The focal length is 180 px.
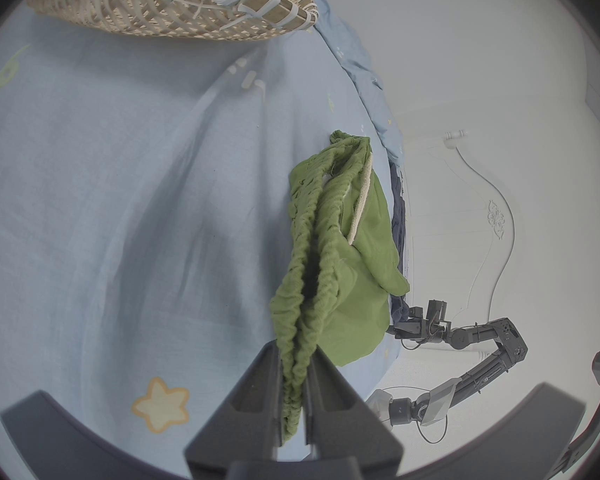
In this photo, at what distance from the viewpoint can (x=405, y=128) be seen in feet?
4.430

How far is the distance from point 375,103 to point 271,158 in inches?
27.22

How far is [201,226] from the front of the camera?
9.8cm

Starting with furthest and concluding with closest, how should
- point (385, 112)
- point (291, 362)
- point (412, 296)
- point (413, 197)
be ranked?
point (413, 197) → point (412, 296) → point (385, 112) → point (291, 362)

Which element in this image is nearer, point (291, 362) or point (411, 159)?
point (291, 362)

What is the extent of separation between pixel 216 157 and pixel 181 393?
149 millimetres

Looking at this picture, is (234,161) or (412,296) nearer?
(234,161)

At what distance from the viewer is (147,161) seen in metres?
0.073

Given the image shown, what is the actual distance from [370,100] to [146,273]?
2.589ft

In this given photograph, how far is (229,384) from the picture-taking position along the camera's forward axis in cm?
9.8

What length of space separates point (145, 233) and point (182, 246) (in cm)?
2.1

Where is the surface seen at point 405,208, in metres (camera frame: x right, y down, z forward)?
(0.672, -0.200, 1.063)

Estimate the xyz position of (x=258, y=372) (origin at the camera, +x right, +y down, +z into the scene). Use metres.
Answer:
(-0.016, 0.052, 0.060)

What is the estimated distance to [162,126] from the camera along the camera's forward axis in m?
0.078

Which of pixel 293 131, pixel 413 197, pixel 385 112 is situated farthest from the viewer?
pixel 413 197

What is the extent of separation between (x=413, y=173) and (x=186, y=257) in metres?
1.394

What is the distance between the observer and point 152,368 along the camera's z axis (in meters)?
0.063

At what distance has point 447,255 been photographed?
82.5 cm

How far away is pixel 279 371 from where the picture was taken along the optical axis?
0.204 feet

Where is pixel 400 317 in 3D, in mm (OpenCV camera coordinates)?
(363, 275, 576)

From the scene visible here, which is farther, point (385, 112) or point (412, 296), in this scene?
point (412, 296)

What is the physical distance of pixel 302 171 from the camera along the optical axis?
16.6cm
